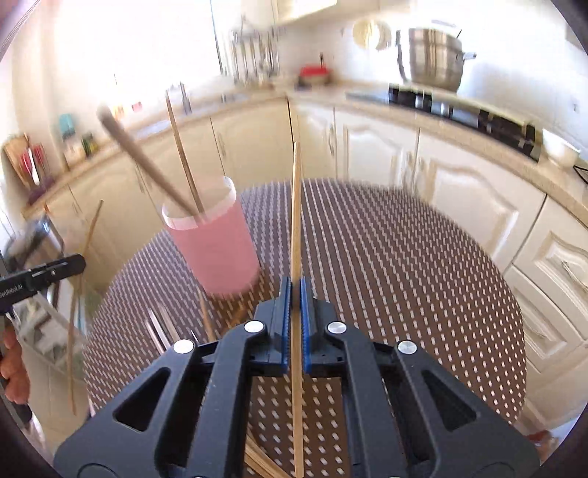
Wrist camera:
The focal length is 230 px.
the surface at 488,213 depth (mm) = 434
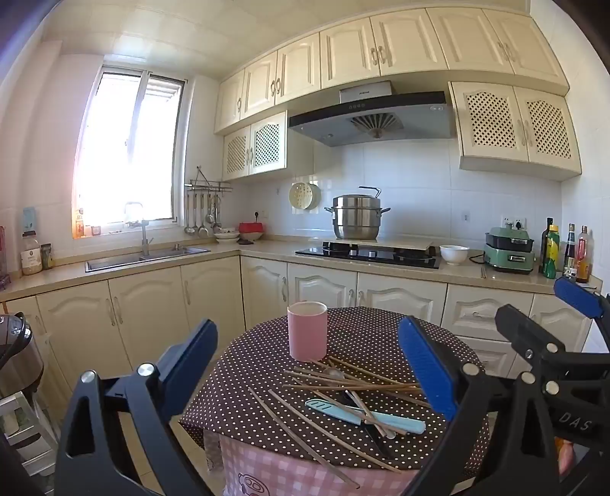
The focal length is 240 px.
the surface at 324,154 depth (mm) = 1697
